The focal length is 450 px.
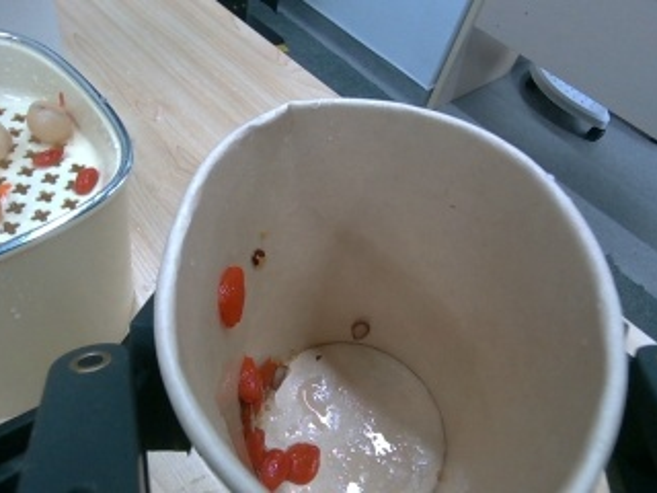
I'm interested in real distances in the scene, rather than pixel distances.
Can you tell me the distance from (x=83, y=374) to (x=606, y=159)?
6.469 feet

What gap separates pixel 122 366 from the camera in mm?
65

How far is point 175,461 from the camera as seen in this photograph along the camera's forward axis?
233mm

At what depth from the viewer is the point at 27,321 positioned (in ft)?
0.583

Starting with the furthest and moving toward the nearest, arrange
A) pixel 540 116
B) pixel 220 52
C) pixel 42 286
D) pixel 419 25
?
pixel 540 116 > pixel 419 25 > pixel 220 52 > pixel 42 286

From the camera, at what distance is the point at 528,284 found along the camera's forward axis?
0.296 ft

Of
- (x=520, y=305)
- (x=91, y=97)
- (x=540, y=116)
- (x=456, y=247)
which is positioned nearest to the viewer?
(x=520, y=305)

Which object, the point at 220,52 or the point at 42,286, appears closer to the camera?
the point at 42,286

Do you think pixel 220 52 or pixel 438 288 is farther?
pixel 220 52

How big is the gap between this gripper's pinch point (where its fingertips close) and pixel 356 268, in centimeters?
3.0

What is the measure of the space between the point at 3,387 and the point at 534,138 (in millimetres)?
1780

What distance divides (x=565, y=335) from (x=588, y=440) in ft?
0.069

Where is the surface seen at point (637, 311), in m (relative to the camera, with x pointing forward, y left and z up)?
(1.234, -0.843, -0.176)

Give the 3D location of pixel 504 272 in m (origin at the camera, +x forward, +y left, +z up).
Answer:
(0.097, -0.038, -0.005)

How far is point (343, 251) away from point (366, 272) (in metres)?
0.011

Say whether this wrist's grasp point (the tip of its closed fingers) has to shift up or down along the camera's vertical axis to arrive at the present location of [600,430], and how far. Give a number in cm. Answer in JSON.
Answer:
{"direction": "down", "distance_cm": 1.9}

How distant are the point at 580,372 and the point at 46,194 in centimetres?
21.1

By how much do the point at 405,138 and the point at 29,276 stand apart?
14.6 cm

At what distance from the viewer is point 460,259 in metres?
0.113

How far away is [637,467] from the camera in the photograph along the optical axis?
66 millimetres

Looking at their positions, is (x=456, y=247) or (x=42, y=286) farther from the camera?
(x=42, y=286)

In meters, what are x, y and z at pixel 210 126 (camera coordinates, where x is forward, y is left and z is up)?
(0.401, 0.107, 0.109)

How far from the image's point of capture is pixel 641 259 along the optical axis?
1.368 m

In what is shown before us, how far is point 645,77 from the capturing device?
3.746 ft

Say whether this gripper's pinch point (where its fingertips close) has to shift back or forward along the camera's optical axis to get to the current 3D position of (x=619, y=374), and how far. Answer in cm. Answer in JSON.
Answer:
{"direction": "back", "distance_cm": 4.7}

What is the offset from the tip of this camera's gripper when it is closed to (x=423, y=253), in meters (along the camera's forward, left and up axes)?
(0.012, -0.021, 0.005)

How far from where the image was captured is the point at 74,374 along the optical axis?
64mm
